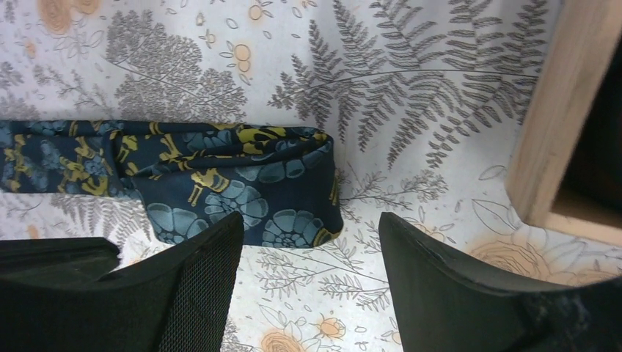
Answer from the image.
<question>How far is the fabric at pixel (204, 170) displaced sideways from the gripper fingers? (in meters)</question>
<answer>left 0.06 meters</answer>
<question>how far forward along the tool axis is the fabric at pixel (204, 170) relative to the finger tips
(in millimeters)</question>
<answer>25 millimeters</answer>
